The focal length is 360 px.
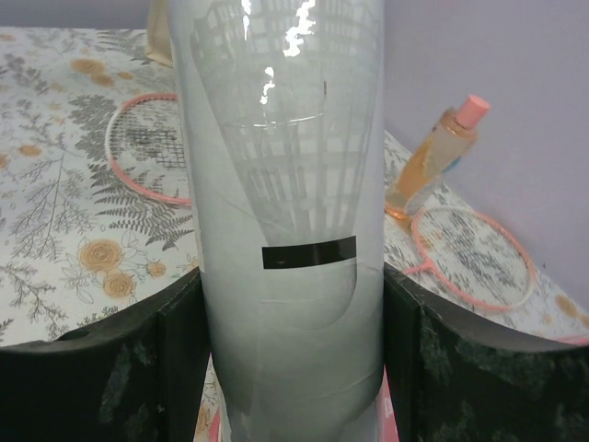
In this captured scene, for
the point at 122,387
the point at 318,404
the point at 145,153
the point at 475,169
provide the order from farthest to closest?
1. the point at 475,169
2. the point at 145,153
3. the point at 318,404
4. the point at 122,387

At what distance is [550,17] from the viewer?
0.505 m

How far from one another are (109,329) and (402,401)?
0.084m

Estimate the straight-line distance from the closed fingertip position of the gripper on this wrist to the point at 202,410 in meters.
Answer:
0.231

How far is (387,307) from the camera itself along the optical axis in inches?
4.82

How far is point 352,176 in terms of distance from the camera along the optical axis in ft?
0.304

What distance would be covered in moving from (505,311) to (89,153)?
61.0 centimetres

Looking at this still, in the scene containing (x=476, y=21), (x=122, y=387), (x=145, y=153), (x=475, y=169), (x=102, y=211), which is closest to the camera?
(x=122, y=387)

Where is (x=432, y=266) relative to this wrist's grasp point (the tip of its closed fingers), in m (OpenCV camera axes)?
(0.195, 0.041, 0.371)

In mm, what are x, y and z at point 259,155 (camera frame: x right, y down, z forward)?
(-9, -17, 86)

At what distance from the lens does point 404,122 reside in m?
0.729

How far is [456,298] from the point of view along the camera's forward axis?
19.78 inches

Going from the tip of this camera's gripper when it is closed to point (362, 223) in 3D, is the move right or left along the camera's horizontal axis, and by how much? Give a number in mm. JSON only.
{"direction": "right", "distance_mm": 19}

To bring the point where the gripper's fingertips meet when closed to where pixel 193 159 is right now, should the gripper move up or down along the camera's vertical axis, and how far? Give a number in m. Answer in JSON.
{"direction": "up", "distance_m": 0.037}

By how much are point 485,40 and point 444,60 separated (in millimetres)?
71

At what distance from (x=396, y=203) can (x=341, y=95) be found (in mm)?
486

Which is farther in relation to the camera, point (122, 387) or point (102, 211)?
point (102, 211)

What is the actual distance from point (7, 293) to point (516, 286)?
655 mm

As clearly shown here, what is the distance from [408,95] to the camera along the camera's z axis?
0.704 meters

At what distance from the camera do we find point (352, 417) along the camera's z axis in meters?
0.109

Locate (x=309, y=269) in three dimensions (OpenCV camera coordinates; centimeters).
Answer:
(0.3, 1.1, 9.3)

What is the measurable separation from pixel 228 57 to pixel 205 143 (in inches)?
0.82

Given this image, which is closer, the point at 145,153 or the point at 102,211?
the point at 102,211

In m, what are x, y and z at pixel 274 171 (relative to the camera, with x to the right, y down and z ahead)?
(-0.006, -0.013, 0.087)

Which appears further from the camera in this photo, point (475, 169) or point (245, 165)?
point (475, 169)

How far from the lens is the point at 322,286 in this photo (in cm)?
9.5

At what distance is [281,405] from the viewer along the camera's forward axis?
0.102 meters
